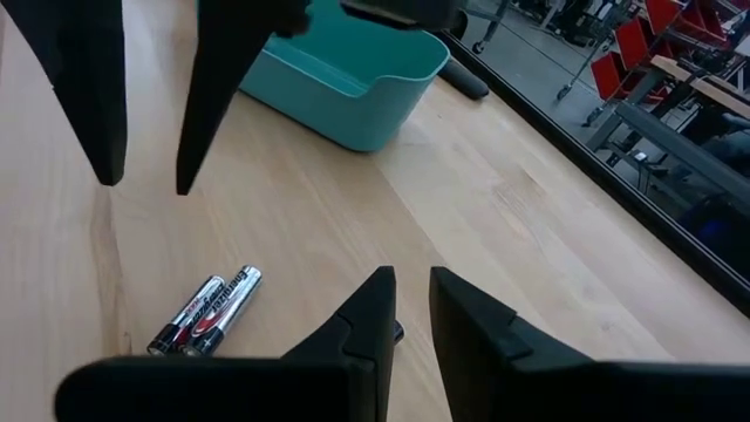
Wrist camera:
Prompt: Seen from the wrist camera, should the robot steer its gripper left or right to approach the battery seen at (x=170, y=338)?
Response: left

Prompt: Sliding the battery seen at (x=170, y=338) straight sideways out of the frame, which way is the shorter trip, right or left?
Response: left

